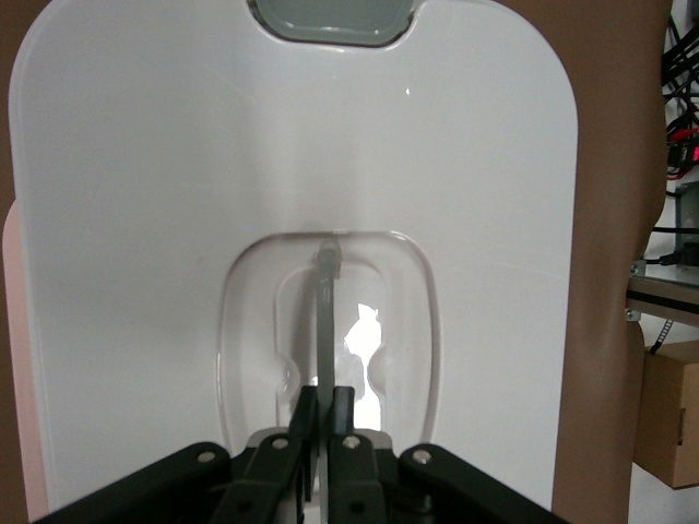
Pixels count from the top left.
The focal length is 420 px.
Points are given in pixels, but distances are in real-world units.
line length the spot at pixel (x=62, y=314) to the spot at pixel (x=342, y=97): 15.0 cm
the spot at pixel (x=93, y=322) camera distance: 17.9 cm
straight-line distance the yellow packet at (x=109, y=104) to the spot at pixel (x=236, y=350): Not visible
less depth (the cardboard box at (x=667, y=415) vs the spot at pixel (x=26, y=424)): The spot at pixel (x=26, y=424)
